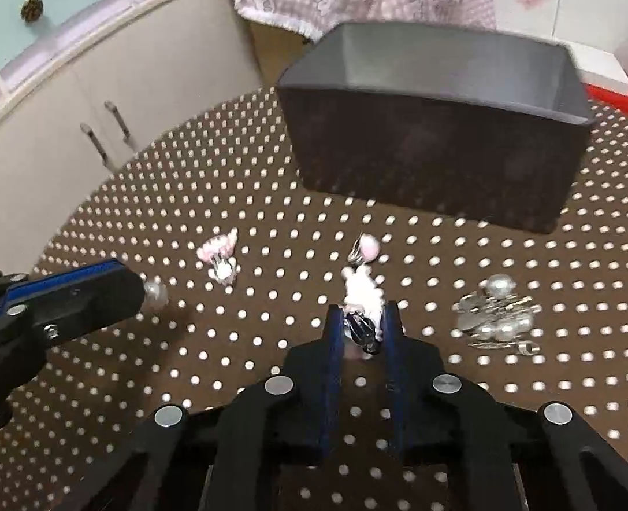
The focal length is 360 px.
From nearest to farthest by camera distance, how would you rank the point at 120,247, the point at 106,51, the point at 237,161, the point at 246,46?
the point at 120,247 < the point at 237,161 < the point at 106,51 < the point at 246,46

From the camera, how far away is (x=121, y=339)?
167 millimetres

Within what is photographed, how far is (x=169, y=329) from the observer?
165 millimetres

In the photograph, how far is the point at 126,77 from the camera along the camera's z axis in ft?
1.965

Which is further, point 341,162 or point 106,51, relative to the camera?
point 106,51

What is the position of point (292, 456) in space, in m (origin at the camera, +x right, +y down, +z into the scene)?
(-0.006, 0.044, 0.069)

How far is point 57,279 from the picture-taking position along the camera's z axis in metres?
0.107

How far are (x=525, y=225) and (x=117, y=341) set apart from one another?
21.7 cm

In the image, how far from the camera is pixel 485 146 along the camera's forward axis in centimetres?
12.9

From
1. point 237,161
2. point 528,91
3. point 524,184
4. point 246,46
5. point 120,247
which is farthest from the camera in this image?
point 246,46

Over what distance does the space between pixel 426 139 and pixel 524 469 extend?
12.8 centimetres

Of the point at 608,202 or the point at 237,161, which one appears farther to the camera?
the point at 237,161

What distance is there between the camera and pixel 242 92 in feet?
3.029

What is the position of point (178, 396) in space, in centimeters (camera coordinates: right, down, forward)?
(-6.2, 6.3, 14.3)

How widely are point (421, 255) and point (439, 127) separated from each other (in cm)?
6.0

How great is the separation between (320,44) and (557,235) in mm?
166

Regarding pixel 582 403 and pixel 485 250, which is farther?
pixel 485 250

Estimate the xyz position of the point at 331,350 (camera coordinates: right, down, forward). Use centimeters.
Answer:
(0.5, 2.6, 9.6)

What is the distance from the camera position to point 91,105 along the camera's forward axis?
1.819ft

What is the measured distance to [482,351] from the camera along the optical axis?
12.8 cm

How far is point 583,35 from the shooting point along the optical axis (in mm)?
877

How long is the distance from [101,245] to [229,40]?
808 mm

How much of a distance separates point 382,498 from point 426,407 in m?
0.061
